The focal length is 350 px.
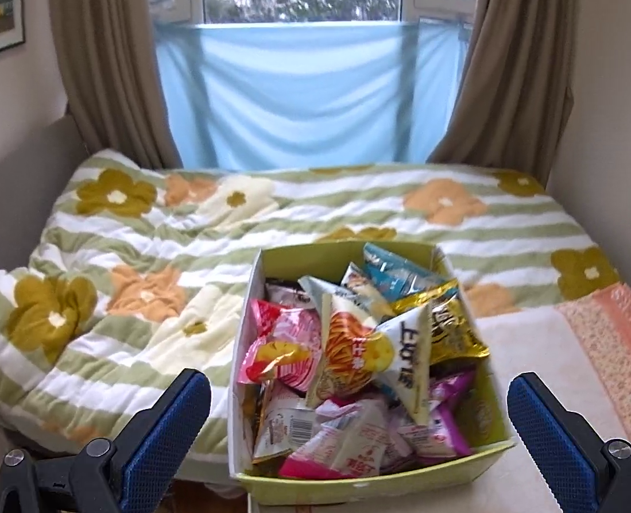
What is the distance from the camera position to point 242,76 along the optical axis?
4.462 feet

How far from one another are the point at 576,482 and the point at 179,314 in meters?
0.86

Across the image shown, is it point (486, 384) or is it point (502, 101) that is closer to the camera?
point (486, 384)

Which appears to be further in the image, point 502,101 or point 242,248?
point 502,101

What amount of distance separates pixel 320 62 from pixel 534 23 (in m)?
0.99

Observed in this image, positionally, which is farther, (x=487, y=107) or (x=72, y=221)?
(x=487, y=107)

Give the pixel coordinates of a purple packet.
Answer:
(447,404)

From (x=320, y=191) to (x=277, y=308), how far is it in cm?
88.2

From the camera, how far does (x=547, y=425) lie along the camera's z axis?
0.08 meters

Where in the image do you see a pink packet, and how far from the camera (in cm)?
(281, 347), 34.5 cm

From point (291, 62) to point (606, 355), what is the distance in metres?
1.47

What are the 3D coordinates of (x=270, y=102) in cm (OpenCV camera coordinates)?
(-20.7, -65.8, 141.3)

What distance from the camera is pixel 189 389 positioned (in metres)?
0.10

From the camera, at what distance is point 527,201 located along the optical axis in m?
1.15

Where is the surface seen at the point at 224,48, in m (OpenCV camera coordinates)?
(-0.419, -0.897, 1.311)

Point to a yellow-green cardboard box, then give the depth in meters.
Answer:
(372, 482), 0.239 meters

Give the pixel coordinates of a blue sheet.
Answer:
[298, 93]

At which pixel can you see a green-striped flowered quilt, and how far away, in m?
(160,243), 1.015 m

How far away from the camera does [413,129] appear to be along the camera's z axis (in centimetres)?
149.2

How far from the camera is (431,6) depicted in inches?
51.81

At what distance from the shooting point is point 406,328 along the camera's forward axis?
306mm

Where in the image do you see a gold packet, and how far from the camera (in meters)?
(453,323), 0.344 meters

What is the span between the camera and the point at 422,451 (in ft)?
0.89
